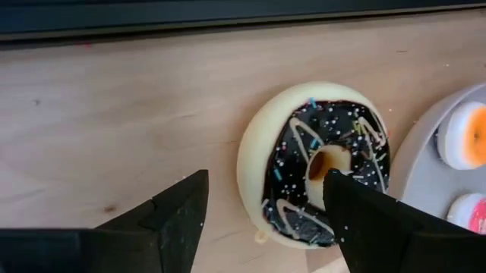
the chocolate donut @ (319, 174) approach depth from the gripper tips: 1.7 centimeters.
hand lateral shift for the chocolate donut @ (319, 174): Right: 2.8 centimeters.
